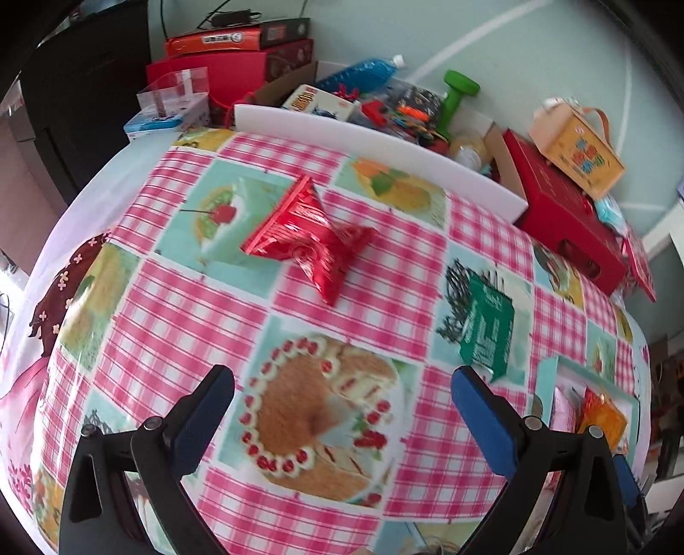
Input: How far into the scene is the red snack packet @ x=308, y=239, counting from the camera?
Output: 0.164 metres or so.
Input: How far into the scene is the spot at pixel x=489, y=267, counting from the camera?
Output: 0.238 metres or so.
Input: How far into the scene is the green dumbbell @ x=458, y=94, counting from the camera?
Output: 0.362 metres or so.
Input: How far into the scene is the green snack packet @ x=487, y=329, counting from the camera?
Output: 0.186 metres or so.
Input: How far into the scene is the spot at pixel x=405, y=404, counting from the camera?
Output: 0.177 metres or so.
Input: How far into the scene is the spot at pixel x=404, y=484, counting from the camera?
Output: 0.150 metres or so.
